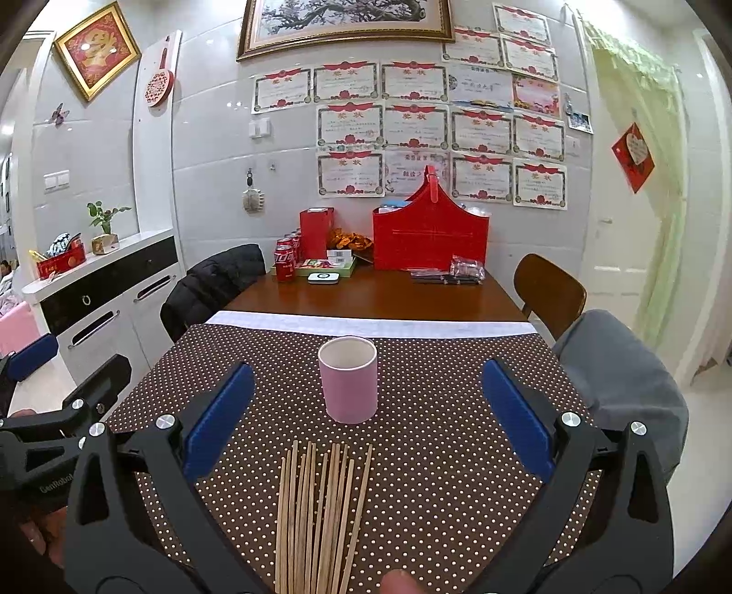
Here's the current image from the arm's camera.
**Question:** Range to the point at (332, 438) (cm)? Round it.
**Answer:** 35 centimeters

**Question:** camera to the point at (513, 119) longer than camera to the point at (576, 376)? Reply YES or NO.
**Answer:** YES

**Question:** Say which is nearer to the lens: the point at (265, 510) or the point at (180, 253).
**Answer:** the point at (265, 510)

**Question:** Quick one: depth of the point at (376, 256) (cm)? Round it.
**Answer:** 101 centimeters

